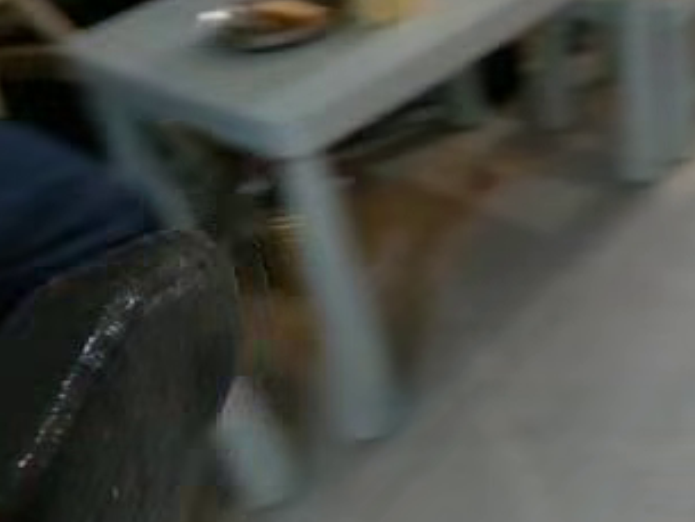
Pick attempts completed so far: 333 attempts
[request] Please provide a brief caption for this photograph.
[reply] Blurred view of a grey-blue table
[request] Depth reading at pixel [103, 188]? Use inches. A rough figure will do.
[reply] Approx. 35 inches.
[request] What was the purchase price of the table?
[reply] The photo cannot show that.
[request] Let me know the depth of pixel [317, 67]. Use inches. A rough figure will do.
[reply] Approx. 38 inches.
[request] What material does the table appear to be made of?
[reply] The table appears to be made of moulded plastic.
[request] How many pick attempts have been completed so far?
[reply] 333 attempts
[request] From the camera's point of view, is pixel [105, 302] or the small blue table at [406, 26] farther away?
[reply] The small blue table at [406, 26].
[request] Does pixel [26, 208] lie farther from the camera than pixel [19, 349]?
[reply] Yes.
